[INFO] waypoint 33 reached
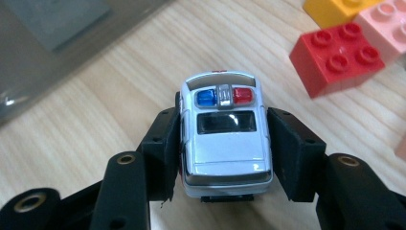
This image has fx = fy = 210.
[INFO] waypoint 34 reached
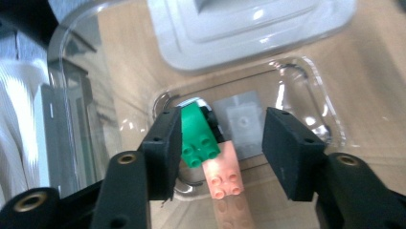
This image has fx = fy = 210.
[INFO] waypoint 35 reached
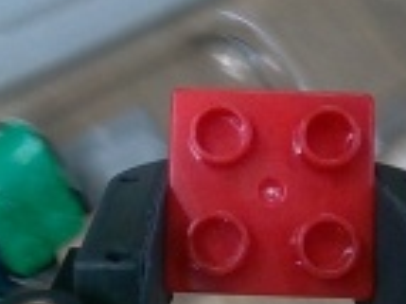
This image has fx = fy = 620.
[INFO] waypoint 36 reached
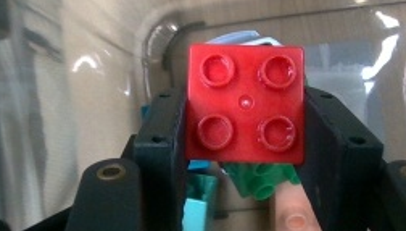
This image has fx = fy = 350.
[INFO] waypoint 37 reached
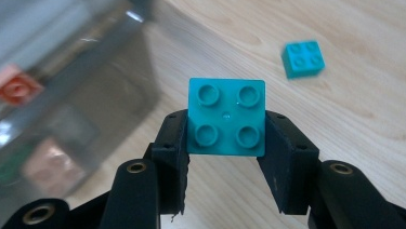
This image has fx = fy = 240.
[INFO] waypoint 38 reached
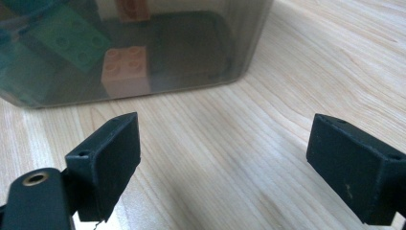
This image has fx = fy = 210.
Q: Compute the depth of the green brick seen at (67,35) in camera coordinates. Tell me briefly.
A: Roughly 11.5 centimeters.
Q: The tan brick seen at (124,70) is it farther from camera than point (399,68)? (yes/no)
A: no
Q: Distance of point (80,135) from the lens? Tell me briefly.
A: About 14.2 centimeters from the camera.
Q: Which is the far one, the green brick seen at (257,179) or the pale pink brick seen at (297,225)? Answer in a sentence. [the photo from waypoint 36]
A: The pale pink brick is further.
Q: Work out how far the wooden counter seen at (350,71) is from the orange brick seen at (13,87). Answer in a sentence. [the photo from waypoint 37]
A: My estimate is 33.4 centimeters.
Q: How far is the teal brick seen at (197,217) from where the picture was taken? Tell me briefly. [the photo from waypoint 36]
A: Roughly 15.0 centimeters from the viewpoint.
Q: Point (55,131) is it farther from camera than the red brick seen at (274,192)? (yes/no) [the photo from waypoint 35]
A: yes
